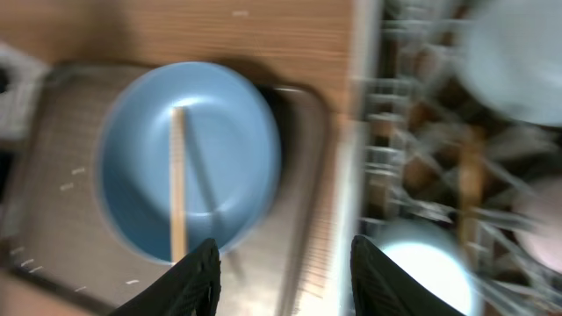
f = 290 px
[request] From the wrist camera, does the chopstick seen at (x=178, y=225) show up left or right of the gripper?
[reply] left
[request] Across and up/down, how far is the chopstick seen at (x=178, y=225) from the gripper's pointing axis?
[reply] left by 114 millimetres / down by 132 millimetres
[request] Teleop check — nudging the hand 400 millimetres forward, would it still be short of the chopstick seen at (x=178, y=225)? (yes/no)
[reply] no
